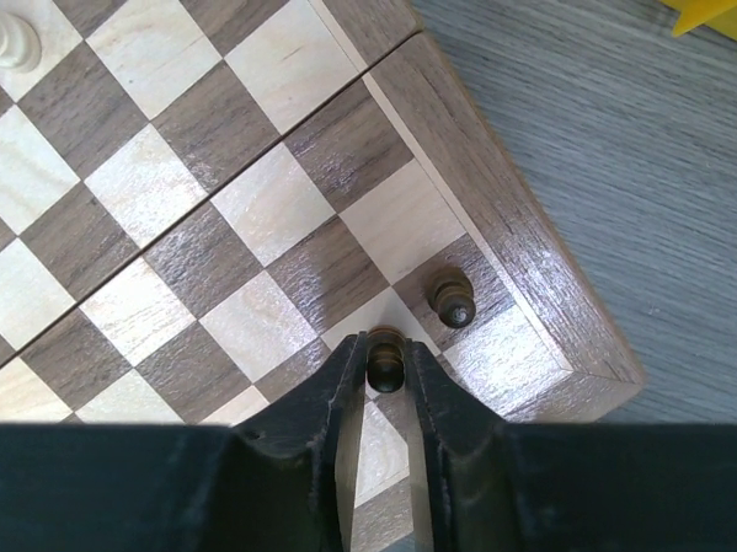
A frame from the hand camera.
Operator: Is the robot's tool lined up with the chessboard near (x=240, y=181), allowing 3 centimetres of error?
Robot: No
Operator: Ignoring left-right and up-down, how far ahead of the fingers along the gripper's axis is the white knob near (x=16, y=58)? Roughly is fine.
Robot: 0.06 metres
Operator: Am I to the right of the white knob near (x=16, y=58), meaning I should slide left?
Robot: Yes
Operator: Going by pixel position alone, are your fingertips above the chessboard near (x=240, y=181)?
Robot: No
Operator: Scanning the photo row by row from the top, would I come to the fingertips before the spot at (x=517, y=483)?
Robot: Yes
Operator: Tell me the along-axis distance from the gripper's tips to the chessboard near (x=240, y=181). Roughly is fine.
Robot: 0.04 metres
